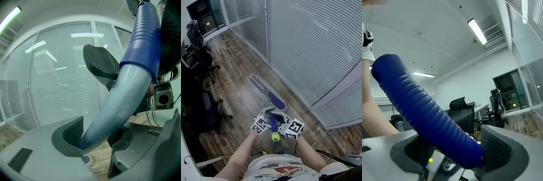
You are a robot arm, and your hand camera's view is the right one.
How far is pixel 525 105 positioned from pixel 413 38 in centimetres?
536.6

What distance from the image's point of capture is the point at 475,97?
399.0 cm

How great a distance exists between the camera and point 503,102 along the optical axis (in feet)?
11.281

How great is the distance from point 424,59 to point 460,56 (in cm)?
194.2

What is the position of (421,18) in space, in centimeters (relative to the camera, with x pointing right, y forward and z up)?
(-94.6, 184.9, 215.5)

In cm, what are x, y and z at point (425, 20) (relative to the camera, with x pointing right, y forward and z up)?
(-85.3, 195.0, 215.0)

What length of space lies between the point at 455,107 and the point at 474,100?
2.882 metres

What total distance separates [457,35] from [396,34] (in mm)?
2235

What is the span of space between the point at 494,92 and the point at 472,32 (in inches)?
98.63

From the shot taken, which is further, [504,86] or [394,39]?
[504,86]

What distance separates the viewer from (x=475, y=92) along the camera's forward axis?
3981 millimetres

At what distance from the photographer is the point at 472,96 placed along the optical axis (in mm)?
4072

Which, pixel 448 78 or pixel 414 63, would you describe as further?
pixel 448 78

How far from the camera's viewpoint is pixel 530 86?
191.7cm

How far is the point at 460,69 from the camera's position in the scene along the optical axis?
14.055 ft

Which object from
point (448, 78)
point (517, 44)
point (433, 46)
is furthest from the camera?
point (448, 78)

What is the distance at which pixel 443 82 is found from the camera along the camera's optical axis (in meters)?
5.224

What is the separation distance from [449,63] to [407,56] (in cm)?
229.3

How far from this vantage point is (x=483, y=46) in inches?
136.42

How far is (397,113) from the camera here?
4038 mm

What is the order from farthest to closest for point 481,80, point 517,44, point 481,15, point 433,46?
point 481,80
point 433,46
point 481,15
point 517,44

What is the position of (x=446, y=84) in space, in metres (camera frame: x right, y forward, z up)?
(-0.373, 5.076, 0.370)

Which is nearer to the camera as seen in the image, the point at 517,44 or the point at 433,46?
the point at 517,44
